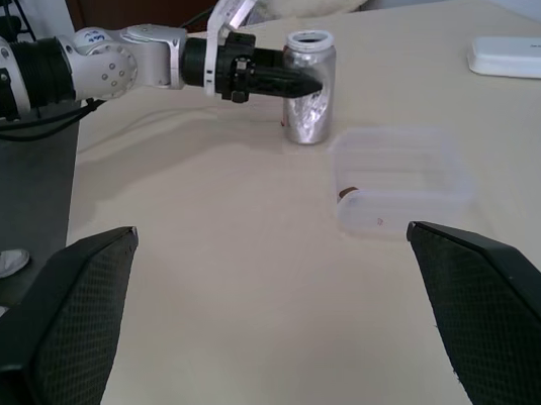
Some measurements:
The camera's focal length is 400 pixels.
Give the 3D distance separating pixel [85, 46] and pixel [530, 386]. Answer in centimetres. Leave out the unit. 36.8
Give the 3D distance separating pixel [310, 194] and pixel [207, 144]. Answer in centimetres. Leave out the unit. 13.6
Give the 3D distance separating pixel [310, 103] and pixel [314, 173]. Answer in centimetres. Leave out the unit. 6.9
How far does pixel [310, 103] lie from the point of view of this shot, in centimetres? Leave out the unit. 39.6
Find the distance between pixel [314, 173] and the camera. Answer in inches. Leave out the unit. 15.5
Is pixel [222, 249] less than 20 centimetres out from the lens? no
